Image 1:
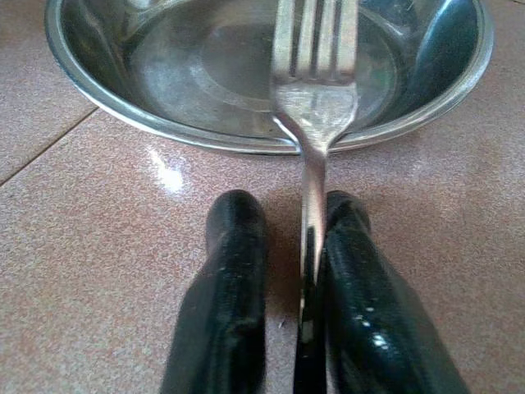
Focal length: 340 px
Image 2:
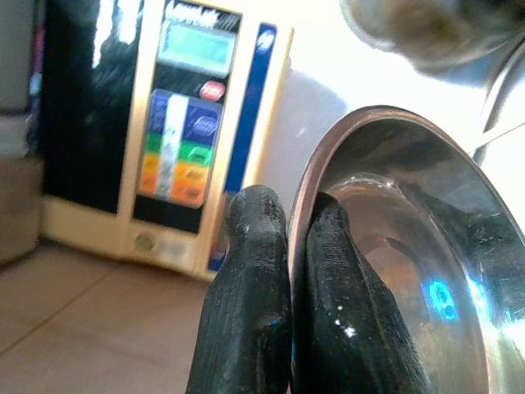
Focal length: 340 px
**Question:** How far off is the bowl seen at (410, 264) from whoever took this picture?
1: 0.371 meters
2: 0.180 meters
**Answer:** 2: 0.180 meters

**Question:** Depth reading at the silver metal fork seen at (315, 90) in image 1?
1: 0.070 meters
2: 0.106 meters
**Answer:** 2: 0.106 meters

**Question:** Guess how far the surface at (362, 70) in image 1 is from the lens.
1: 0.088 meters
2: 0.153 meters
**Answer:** 2: 0.153 meters

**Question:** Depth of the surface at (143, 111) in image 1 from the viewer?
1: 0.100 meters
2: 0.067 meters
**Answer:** 1: 0.100 meters

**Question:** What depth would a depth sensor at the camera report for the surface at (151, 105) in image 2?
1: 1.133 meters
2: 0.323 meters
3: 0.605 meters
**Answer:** 2: 0.323 meters

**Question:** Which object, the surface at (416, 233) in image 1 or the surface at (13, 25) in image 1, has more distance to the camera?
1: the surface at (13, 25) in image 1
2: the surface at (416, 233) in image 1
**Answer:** 1: the surface at (13, 25) in image 1

